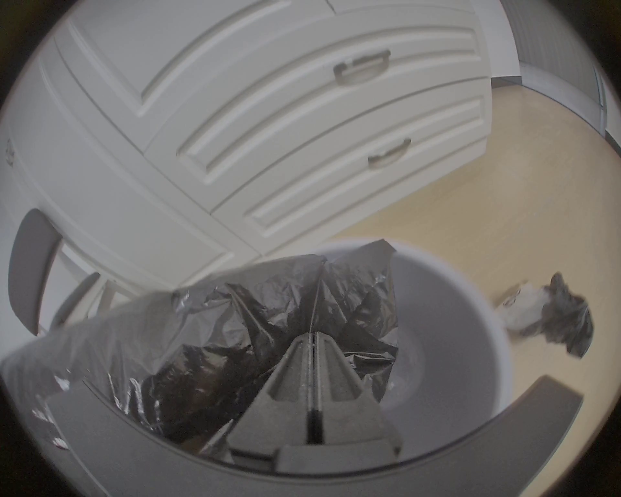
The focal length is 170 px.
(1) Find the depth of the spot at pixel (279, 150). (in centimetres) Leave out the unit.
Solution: 27.0
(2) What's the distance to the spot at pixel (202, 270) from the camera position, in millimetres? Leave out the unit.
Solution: 447
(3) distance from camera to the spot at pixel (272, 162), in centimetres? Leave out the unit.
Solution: 28.3
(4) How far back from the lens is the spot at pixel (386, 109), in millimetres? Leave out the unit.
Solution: 241
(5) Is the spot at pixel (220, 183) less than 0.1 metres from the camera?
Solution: Nope
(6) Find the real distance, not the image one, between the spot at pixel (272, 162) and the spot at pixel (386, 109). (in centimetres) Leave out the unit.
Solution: 24.0
